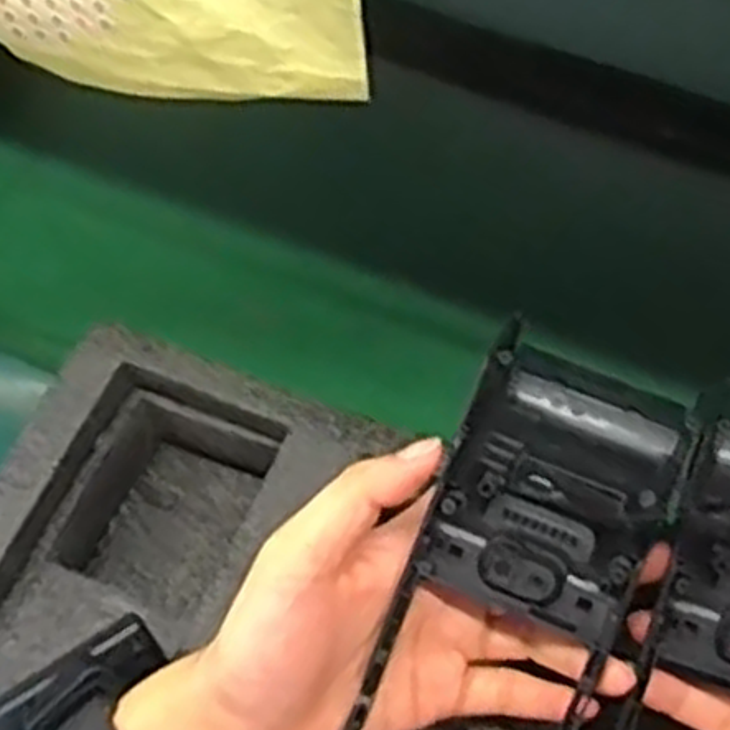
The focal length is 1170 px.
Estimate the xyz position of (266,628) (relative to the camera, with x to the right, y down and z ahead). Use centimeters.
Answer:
(-3.1, 8.2, 36.0)

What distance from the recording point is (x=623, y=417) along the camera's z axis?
417 millimetres

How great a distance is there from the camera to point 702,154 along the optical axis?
0.70 meters

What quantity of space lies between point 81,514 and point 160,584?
47 mm

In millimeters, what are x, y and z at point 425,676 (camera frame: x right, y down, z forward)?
(21, 109, 402)

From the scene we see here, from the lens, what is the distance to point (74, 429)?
0.50 m

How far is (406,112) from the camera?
761 mm

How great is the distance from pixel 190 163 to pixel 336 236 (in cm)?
10.4

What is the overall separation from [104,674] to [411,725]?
10.6cm

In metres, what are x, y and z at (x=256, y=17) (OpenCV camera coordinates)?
(-0.032, -0.104, 0.362)

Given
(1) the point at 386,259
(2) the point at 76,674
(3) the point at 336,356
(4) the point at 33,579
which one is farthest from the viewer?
(1) the point at 386,259

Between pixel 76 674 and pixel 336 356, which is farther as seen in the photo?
pixel 336 356

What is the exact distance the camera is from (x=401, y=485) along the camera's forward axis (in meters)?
0.37

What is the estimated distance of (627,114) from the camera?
0.72 m

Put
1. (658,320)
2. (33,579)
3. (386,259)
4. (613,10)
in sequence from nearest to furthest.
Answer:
1. (33,579)
2. (658,320)
3. (386,259)
4. (613,10)

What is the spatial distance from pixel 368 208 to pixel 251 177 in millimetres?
79

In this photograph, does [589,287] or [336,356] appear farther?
[589,287]

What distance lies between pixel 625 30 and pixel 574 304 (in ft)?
1.05

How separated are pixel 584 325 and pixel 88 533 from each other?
13.16 inches

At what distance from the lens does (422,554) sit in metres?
0.38

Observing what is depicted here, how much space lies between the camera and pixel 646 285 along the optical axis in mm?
703

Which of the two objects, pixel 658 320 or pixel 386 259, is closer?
pixel 658 320

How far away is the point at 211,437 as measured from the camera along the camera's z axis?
1.787 feet
